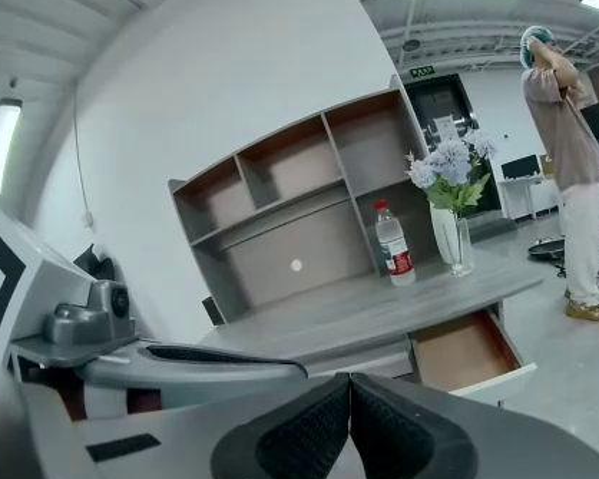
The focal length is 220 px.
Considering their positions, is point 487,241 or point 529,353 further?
point 487,241

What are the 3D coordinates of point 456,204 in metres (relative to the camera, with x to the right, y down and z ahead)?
(0.308, -0.079, 0.360)

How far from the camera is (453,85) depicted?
2611mm

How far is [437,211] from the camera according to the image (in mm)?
488

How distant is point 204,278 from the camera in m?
0.817

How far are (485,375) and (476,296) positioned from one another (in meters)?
0.167

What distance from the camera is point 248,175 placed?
75.2 centimetres

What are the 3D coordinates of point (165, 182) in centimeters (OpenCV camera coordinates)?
(-65.3, -27.8, 101.1)

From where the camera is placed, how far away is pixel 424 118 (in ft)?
9.484

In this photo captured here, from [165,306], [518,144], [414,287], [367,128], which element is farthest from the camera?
[518,144]

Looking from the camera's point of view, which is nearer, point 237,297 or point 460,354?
point 460,354

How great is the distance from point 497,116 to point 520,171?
119.9cm

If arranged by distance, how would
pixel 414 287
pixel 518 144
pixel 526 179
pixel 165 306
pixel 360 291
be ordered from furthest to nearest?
pixel 518 144
pixel 526 179
pixel 165 306
pixel 360 291
pixel 414 287

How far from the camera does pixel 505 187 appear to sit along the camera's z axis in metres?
2.441

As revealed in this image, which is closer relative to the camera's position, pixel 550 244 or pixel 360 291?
pixel 360 291

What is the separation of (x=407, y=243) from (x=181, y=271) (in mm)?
1059

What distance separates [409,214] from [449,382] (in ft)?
1.838

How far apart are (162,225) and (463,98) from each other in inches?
167.02

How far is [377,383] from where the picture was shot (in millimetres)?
80

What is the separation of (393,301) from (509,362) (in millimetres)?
278

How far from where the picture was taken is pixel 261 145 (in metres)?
0.727

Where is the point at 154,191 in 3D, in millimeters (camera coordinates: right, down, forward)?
(-738, -249, 1043)

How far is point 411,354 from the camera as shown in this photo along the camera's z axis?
0.365 meters
